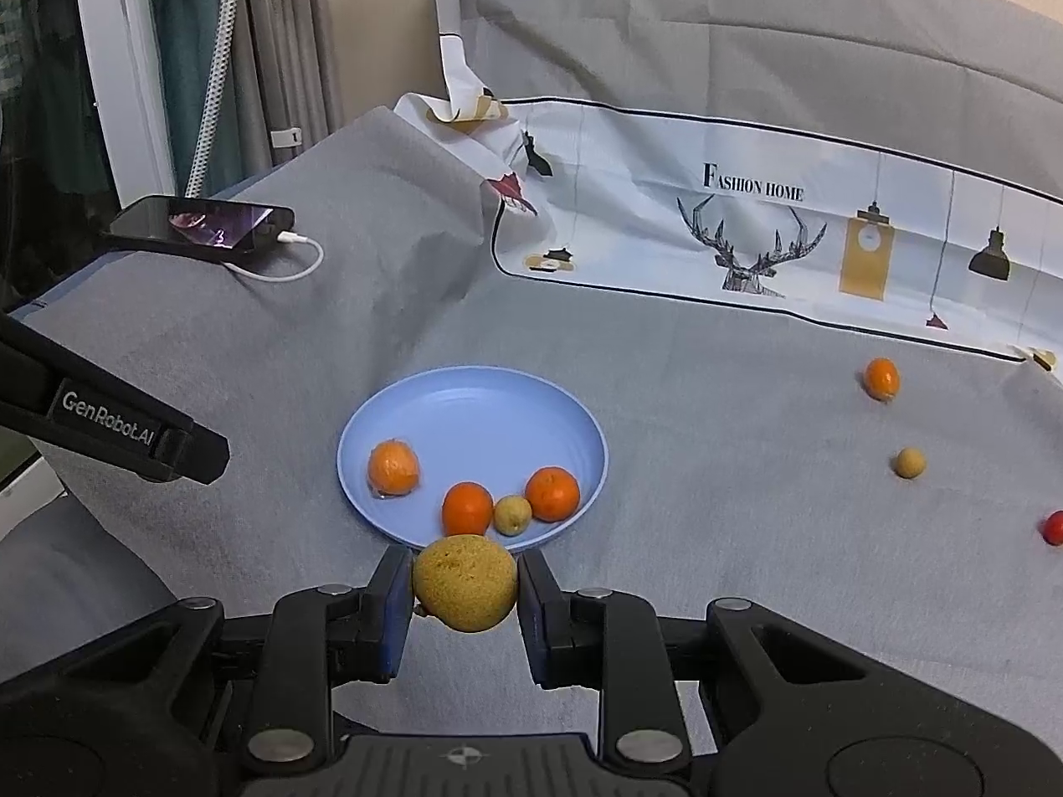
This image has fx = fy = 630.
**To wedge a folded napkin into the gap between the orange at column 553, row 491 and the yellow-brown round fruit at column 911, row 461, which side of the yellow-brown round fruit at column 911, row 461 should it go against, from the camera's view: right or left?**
left

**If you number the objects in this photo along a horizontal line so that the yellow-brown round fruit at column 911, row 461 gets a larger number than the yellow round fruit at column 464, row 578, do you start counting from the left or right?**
left

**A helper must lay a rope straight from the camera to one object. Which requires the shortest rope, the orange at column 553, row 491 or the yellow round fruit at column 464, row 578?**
the yellow round fruit

